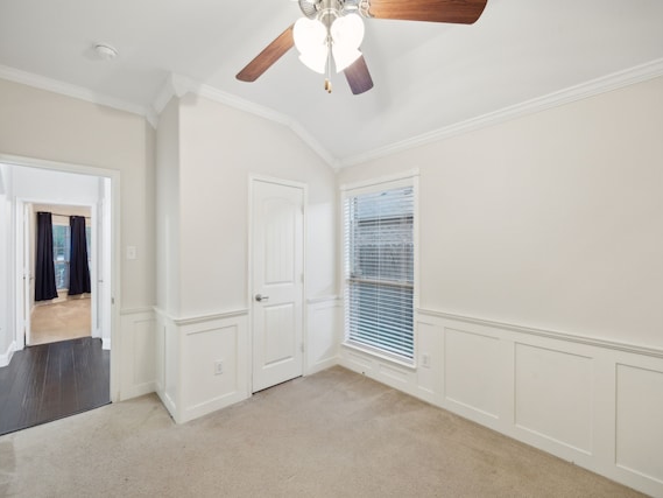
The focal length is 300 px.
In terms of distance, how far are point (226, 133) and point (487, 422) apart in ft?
10.4

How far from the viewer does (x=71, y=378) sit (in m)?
3.04

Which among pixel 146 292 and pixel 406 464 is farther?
pixel 146 292

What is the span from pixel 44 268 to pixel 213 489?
811cm

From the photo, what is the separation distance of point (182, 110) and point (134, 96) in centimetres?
59

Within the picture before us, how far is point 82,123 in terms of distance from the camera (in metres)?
2.42

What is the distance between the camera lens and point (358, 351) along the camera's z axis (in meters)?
3.36

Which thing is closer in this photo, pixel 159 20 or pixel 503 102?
pixel 159 20

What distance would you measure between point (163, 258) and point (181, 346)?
32.1 inches

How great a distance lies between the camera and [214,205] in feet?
8.33

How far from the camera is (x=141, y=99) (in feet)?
8.53

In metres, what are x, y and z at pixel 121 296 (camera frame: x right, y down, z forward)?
(-1.89, 0.43, 2.63)

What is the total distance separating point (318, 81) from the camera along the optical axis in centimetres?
251

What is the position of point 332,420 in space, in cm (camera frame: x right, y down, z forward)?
(0, 137, 244)

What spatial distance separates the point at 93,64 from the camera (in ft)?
6.97

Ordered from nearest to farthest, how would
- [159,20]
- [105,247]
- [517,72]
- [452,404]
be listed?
1. [159,20]
2. [517,72]
3. [452,404]
4. [105,247]

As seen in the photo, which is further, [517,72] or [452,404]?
[452,404]

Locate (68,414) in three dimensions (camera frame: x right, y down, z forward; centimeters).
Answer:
(-216, 135, 237)

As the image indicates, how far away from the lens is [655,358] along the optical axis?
182 cm

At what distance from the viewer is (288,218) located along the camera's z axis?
10.2 feet

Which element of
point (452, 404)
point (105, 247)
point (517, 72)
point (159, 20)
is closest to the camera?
point (159, 20)

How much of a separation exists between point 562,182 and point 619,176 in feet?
0.89

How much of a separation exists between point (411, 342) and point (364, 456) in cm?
116
